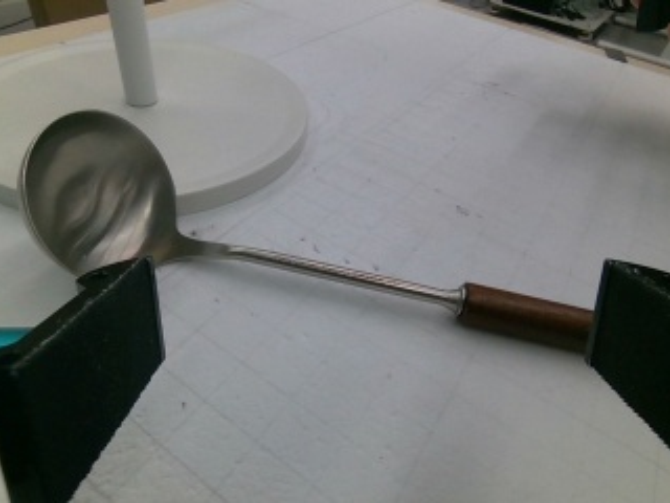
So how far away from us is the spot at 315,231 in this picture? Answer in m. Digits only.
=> 0.230
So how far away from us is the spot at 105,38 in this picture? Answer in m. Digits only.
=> 0.372
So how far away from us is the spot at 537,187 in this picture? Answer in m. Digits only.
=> 0.288
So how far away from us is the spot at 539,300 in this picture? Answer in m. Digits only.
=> 0.196
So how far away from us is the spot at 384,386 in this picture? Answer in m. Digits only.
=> 0.171
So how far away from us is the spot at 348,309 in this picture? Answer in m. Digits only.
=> 0.197
